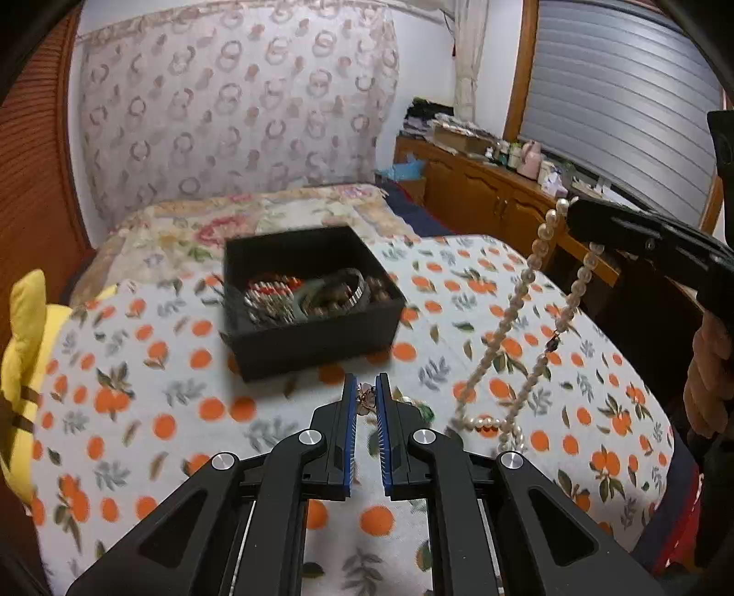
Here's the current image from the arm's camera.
Input: From the camera, how far is pixel column 462, row 384?
1. 5 cm
2. 10 cm
3. 2 cm
4. 22 cm
Output: 4
Input: Can you measure pixel column 380, row 195 to pixel column 462, row 384?
1. 125 cm
2. 62 cm
3. 252 cm
4. 509 cm
Output: 1
Input: What's the 3D distance pixel column 398, row 335 to pixel column 326, row 147?
1. 116 cm
2. 201 cm
Output: 2
Input: How much distance separates the camera from pixel column 570, row 171?
1. 35 cm
2. 117 cm
3. 53 cm
4. 79 cm
Output: 2
Input: How far off is pixel column 380, row 195 from whoever took this picture?
1. 52 cm
2. 82 cm
3. 32 cm
4. 130 cm
Output: 4
Input: Pixel column 326, row 147 is less than 77 cm from camera, true?
1. Yes
2. No
Output: 2
